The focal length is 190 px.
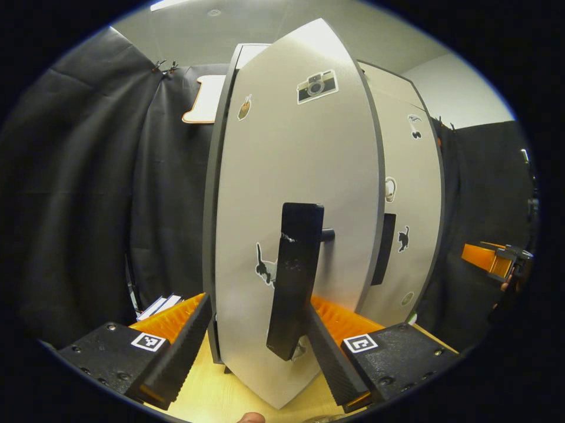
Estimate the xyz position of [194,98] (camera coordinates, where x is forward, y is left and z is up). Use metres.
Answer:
(0.595, 0.350, 0.549)

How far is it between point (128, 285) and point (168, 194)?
45.3 centimetres

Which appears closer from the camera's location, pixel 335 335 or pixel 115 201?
pixel 335 335

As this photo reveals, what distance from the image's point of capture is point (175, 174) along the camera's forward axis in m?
0.608

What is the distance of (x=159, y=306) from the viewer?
38.7 cm

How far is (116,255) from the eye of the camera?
1.429 ft

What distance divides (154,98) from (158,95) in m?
0.032

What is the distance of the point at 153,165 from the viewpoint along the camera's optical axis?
0.569 metres

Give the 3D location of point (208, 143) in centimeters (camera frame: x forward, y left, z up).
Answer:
(62.6, 27.0, 29.7)

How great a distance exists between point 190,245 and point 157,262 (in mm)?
163

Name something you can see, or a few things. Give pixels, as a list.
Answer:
- light wooden tabletop (212, 393)

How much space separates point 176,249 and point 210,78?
2.804 feet

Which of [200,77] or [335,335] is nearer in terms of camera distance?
[335,335]

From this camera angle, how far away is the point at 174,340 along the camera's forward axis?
6.2cm

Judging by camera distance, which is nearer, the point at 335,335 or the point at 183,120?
the point at 335,335

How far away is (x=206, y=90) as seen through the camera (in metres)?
0.590

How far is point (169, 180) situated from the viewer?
60.0cm

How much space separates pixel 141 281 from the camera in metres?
0.535
